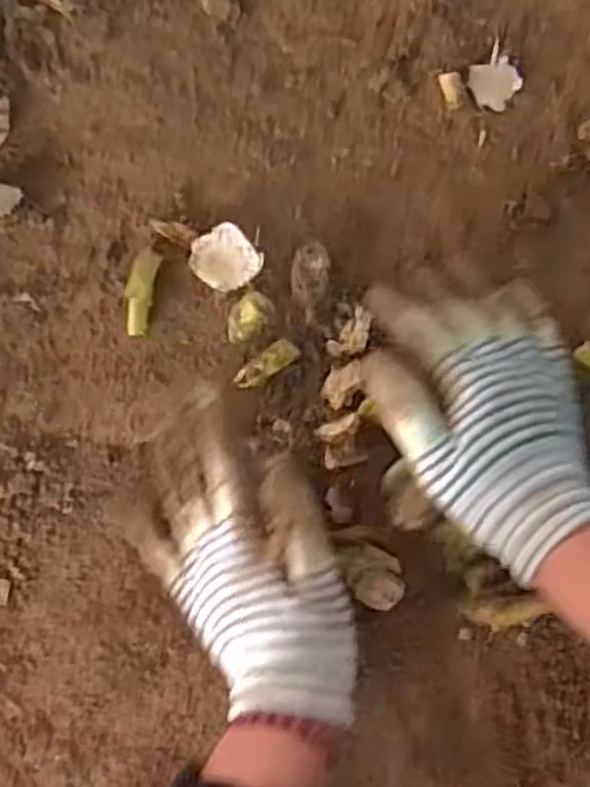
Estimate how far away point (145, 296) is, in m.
0.450
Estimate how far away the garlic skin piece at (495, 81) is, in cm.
46.4
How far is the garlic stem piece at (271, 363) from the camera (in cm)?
44.7
